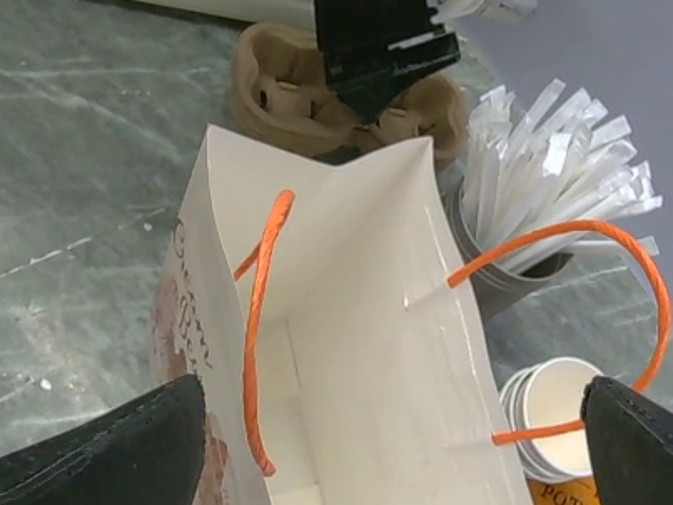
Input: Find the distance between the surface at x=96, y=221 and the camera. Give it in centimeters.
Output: 53.3 cm
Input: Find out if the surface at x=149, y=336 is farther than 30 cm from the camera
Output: yes
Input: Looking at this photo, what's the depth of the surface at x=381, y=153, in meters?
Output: 0.307 m
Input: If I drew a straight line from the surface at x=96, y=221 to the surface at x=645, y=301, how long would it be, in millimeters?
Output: 572 mm
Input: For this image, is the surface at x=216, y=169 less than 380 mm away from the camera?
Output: yes
